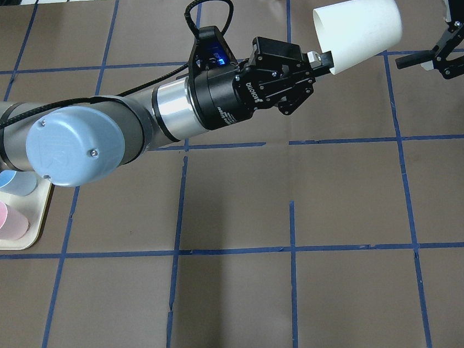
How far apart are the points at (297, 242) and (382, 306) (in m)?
0.201
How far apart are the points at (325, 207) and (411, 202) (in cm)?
18.2
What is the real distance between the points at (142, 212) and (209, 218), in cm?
14.8
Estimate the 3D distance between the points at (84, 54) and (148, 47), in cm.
17.4
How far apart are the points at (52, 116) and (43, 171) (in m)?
0.054
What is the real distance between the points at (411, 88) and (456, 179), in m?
0.240
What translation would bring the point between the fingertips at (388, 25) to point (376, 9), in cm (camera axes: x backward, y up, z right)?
2.0, 1.0, -1.8
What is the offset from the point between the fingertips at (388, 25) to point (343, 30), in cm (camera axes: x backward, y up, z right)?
2.3, -1.3, -5.4
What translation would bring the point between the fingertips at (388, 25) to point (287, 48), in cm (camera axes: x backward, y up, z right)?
-2.1, -2.1, -11.3
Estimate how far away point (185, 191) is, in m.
0.846
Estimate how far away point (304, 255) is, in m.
0.776
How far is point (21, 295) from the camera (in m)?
0.773
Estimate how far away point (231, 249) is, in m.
0.793
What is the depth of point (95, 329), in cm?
74.5
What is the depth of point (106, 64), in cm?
100.4
